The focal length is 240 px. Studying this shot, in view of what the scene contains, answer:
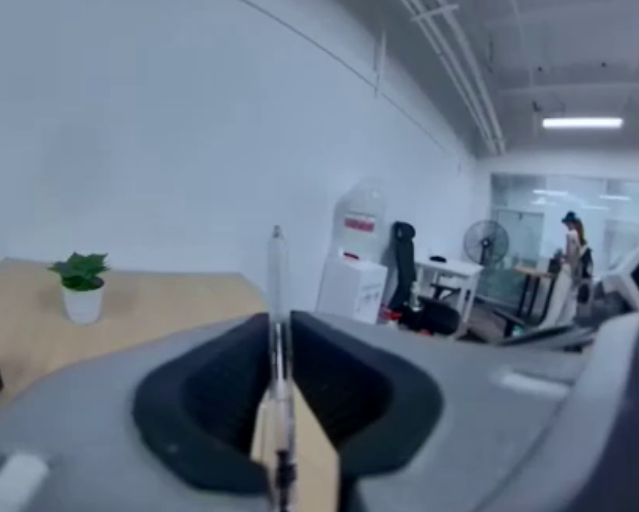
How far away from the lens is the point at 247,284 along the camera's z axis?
1044 millimetres

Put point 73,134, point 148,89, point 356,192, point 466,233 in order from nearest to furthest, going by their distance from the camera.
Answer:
point 73,134 → point 148,89 → point 356,192 → point 466,233

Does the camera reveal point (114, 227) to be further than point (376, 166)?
No

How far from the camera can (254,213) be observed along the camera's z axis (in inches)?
45.11

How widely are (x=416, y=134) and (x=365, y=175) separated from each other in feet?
3.348

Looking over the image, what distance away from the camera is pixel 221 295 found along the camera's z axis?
863 mm

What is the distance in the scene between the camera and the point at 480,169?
4274mm

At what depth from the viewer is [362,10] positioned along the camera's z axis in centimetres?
133.2

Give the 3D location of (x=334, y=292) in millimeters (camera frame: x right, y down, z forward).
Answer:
(96, 230, 1556)

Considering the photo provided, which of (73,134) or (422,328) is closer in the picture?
(73,134)

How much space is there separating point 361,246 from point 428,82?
2.341 meters

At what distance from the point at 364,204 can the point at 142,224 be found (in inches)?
47.20

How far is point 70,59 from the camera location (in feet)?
1.229

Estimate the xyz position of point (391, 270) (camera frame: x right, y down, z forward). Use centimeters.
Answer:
(67.7, 14.4, 231.4)

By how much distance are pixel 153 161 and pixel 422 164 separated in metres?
2.508

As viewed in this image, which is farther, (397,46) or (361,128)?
(397,46)

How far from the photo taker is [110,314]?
51.3cm

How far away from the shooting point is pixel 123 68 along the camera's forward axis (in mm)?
531

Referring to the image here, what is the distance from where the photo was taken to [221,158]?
0.945m

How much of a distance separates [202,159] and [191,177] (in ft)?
0.306

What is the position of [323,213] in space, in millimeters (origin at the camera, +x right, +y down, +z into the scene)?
(29, -264, 1493)

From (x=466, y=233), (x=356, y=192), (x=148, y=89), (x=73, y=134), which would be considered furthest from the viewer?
(x=466, y=233)

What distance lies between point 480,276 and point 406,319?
3305 millimetres
